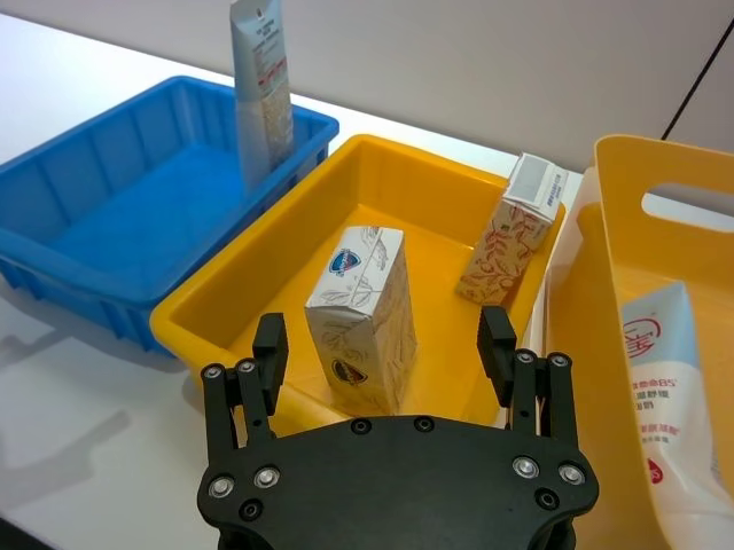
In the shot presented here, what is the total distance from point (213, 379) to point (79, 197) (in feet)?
0.995

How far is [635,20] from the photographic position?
1.327ft

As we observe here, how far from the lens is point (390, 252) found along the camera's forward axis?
0.750 feet

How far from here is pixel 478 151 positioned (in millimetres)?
521

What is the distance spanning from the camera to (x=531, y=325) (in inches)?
13.19

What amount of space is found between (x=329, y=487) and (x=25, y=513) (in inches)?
8.61

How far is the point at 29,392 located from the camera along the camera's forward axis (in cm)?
27.3

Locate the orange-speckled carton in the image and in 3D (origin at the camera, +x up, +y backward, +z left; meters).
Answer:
[505, 241], at (0.022, -0.296, -0.090)

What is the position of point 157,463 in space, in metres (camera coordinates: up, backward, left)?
(-0.106, -0.251, 0.118)

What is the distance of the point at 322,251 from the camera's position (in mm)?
377

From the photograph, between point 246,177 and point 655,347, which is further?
point 246,177

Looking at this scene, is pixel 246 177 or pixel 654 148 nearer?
pixel 654 148

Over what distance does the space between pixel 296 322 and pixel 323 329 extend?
11.2cm

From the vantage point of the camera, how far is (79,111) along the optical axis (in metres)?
0.508

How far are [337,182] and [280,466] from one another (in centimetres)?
28.2

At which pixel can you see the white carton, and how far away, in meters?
[358, 303], 0.205 meters

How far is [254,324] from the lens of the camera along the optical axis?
319 mm

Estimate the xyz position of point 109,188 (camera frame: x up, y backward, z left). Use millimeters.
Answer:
(76, -393, 227)

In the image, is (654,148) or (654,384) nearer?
(654,384)
